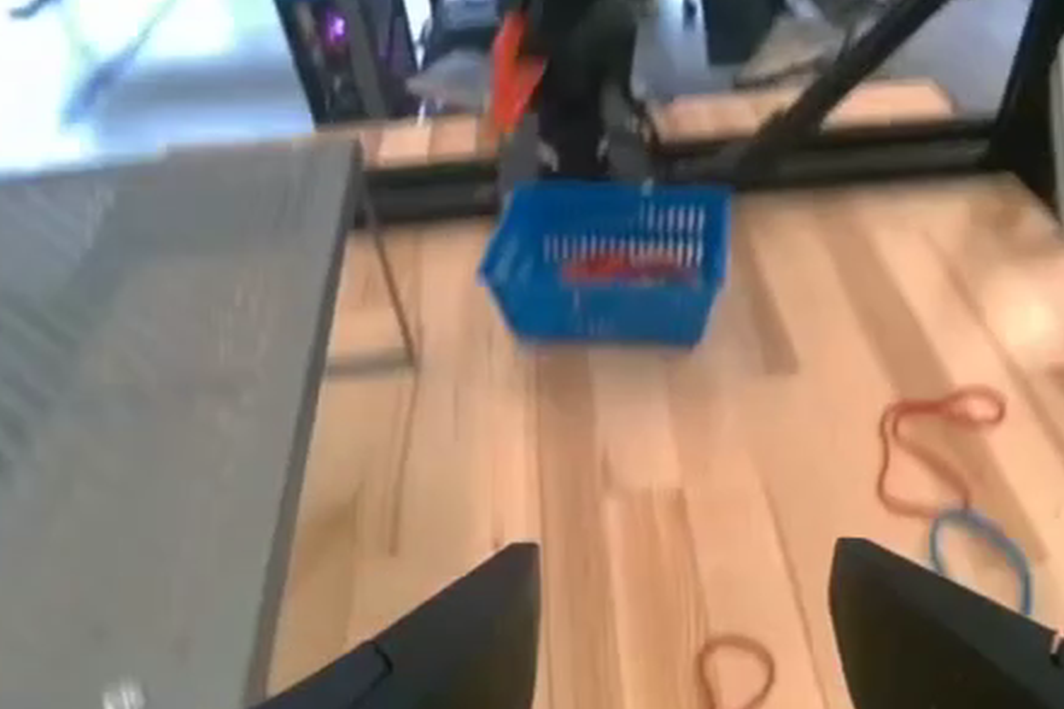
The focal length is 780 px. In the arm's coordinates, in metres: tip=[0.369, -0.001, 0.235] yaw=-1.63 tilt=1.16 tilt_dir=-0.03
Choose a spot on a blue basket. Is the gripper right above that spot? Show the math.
Blue basket: at (575, 297)
Where the gripper would land: below the image
Gap right in the image ≈ -0.056 m
Gap up in the image ≈ 0.349 m
Image right, in the arm's axes = (cos(yaw), sin(yaw)) = (cos(-1.63), sin(-1.63)) = (-0.059, -0.998)
Image up, in the arm's axes = (-sin(yaw), cos(yaw)) = (0.998, -0.059)
Move = gap right × image right + gap up × image up = -0.056 × (-0.059, -0.998) + 0.349 × (0.998, -0.059) = (0.352, 0.035) m
Goal = tip + move = (0.369, -0.001) + (0.352, 0.035) = (0.721, 0.034) m
Distance to move = √(0.352² + 0.035²) = 0.354 m
Lined up (within 0.02 m)? 0.354 ≥ 0.02, so no
